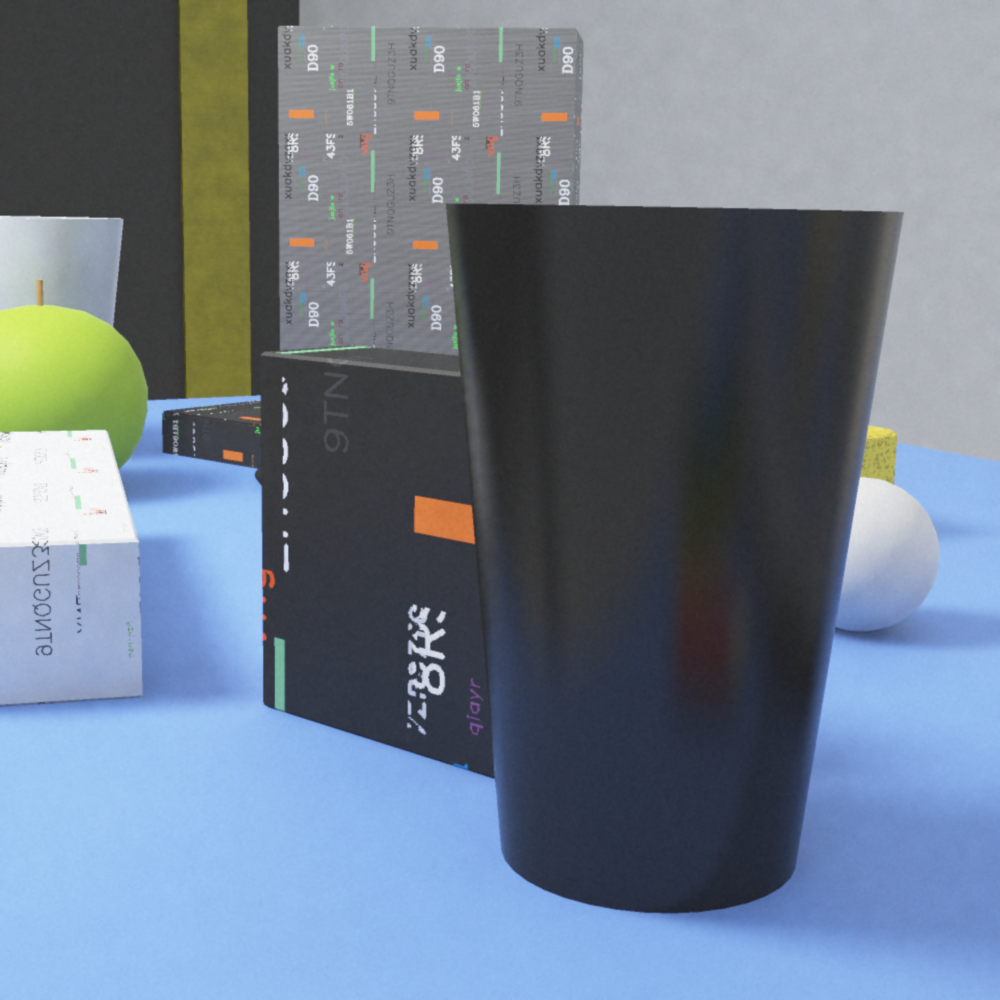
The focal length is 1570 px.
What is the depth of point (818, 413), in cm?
24.3
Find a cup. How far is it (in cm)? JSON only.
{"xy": [662, 527], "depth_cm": 24.1}
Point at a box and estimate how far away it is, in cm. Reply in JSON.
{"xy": [372, 551], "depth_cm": 33.3}
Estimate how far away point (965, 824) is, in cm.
30.0
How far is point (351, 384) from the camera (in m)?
0.331
